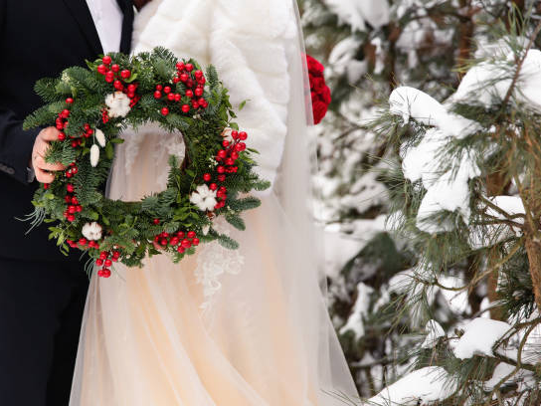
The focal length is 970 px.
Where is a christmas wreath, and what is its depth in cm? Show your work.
Pixel: (93, 155)
Opposite edges: (32, 113), (257, 205)
Size in pixels = √((257 - 32)² + (205 - 113)²) = 243 px
Actual size ≈ 40.3 cm
Depth = focal length · actual size / size in pixels = 970 · 40.3 / 243 = 160.9 cm
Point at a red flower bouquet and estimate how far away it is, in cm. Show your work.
Pixel: (317, 90)
Opposite edges: (313, 58), (321, 119)
Size in pixels = √((321 - 313)² + (119 - 58)²) = 62 px
Actual size ≈ 12.4 cm
Depth = focal length · actual size / size in pixels = 970 · 12.4 / 62 = 194.0 cm
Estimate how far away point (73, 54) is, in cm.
176.2
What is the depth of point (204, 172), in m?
1.64
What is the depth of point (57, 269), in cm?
180.6
